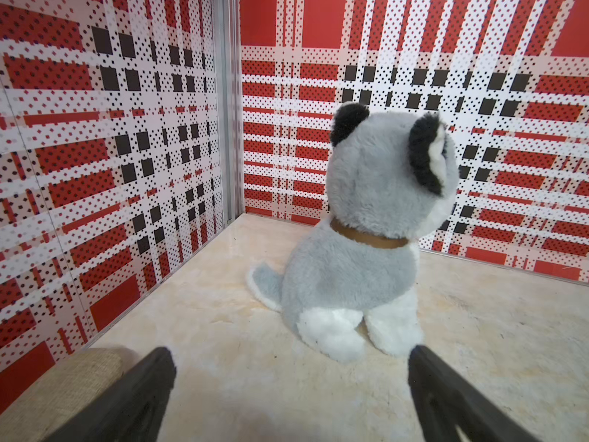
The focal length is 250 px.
the grey plush dog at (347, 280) L/R of the gripper - Right.
fingers to the grey plush dog forward along the tool axis - 0.117 meters.
